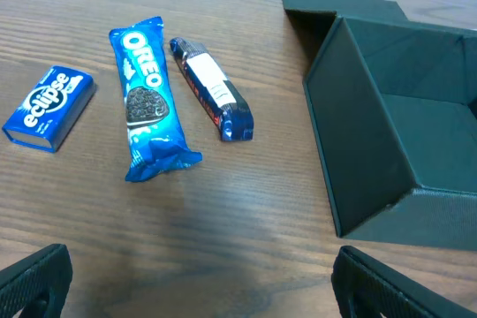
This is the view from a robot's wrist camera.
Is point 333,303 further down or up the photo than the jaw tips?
down

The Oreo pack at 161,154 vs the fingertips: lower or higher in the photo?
higher

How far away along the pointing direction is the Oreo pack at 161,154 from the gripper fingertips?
0.114 meters

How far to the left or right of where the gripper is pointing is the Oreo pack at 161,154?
left by 0.027 meters

